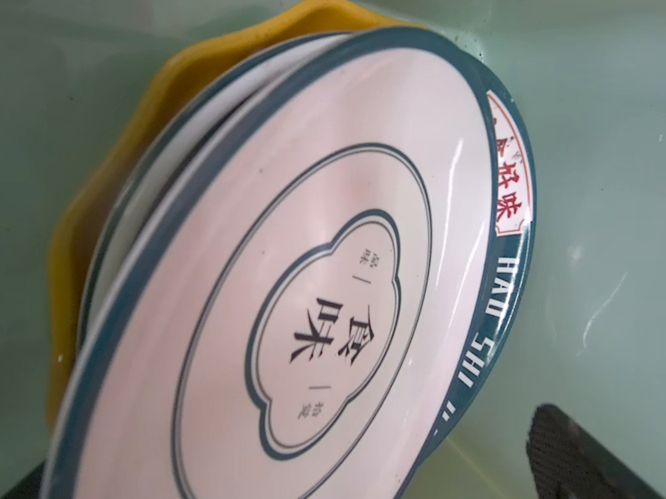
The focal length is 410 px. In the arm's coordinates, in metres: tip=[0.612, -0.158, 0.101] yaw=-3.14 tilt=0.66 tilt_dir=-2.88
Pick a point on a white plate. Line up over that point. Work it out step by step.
White plate: at (255, 402)
Spot straight below the gripper: (283, 377)
Error right in the image ≈ -0.009 m
Error up in the image ≈ 0.000 m
Image right, in the arm's axes = (cos(yaw), sin(yaw)) = (cos(-3.14), sin(-3.14)) = (-1.000, -0.002)
Image up, in the arm's axes = (-sin(yaw), cos(yaw)) = (0.002, -1.000)
Move = error right × image right + error up × image up = -0.009 × (-1.000, -0.002) + 0.000 × (0.002, -1.000) = (0.009, 0.000) m
Target = tip + move = (0.612, -0.158) + (0.009, 0.000) = (0.621, -0.158) m
Distance to move = √(0.009² + 0.000²) = 0.009 m
Lined up to begin with (within 0.02 m)? 0.009 < 0.02, so yes
